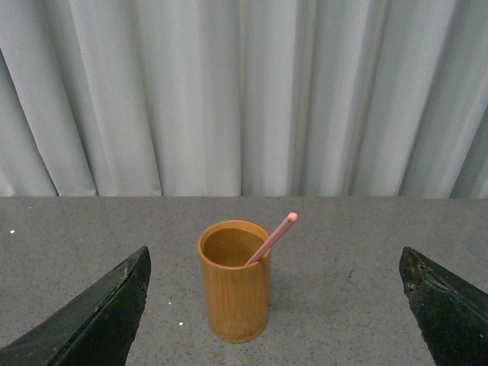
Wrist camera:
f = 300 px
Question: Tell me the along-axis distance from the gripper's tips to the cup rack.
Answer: no cup rack in view

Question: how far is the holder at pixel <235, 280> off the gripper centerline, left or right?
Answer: left 18 mm

